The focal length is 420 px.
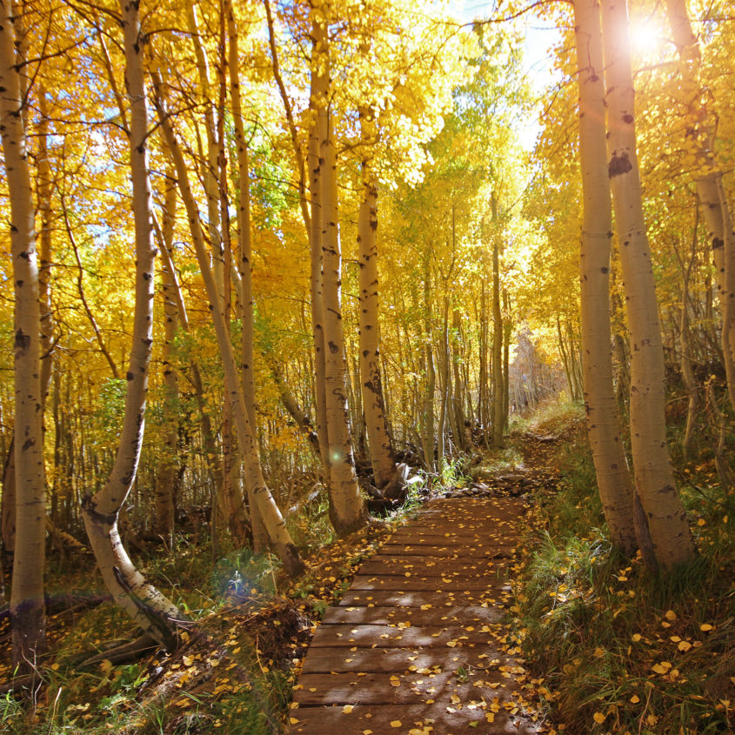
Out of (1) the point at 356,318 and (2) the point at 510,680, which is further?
(1) the point at 356,318

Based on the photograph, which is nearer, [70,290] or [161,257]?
[161,257]

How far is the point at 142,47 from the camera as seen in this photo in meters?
3.44

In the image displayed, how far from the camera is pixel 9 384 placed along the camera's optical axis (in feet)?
35.4

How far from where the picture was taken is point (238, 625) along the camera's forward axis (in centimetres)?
346

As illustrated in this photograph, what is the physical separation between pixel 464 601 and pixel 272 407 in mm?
4735

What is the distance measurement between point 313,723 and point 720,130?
5.77 metres

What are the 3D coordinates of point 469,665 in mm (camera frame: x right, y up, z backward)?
(643, -1885, -2676)

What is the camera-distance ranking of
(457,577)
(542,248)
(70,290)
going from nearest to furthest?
1. (457,577)
2. (70,290)
3. (542,248)

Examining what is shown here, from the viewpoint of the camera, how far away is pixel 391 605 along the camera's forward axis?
346cm

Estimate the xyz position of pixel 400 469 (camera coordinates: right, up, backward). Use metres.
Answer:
(0.54, -1.66, -6.90)

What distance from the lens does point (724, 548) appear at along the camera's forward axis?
9.25 ft

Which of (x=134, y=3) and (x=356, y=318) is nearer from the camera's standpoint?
(x=134, y=3)

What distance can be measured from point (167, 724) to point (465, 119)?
960cm

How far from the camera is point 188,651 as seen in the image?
11.1 ft

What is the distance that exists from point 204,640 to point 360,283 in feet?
16.1

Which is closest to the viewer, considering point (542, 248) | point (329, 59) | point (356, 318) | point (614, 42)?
point (614, 42)

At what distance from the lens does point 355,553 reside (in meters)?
4.66

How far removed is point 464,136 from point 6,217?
7.80 m

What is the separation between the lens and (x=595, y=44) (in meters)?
3.19

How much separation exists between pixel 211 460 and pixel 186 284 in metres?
3.30

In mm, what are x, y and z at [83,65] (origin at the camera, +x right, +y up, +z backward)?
(-3759, 3989, -5598)

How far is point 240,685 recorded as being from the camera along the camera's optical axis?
9.01 feet
